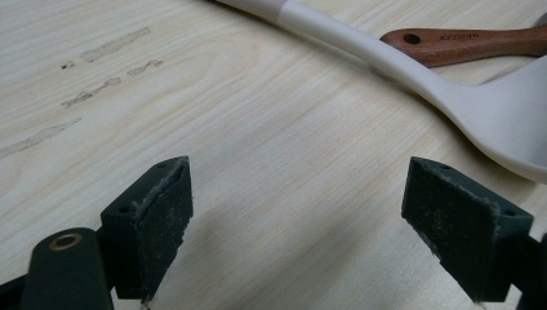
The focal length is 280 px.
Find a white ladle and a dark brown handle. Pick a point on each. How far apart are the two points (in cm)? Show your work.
White ladle: at (496, 110), depth ≈ 15.1 cm
Dark brown handle: at (437, 47), depth ≈ 15.4 cm
Difference in the image plane ≈ 4.6 cm
Depth difference = 15.4 - 15.1 = 0.3 cm
Straight-line distance = sqrt(difference in the image plane^2 + depth difference^2) = sqrt(4.6^2 + 0.3^2) = 4.6 cm
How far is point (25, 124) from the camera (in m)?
0.129
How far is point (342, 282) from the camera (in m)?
0.110
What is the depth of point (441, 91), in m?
0.145
